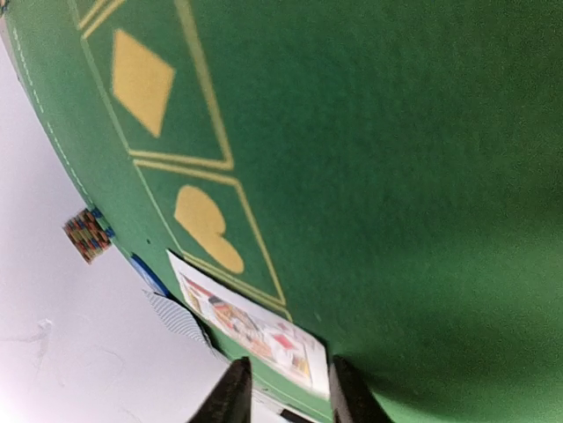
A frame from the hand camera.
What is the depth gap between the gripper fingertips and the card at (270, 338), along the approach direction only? 0.02 metres in the pointing direction.
